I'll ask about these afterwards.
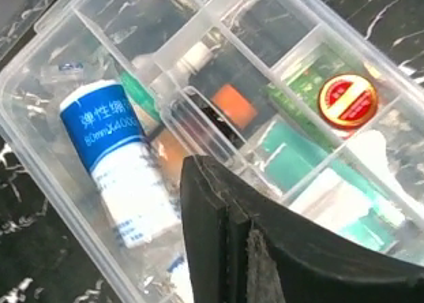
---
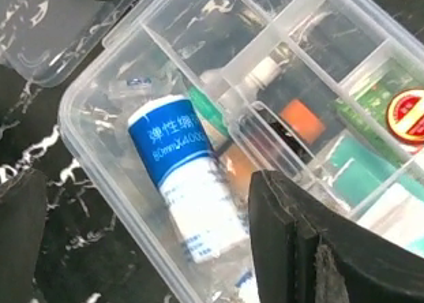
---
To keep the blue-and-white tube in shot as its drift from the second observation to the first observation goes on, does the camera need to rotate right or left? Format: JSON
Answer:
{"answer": "left"}
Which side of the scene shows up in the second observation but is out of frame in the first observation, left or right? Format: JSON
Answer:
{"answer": "left"}
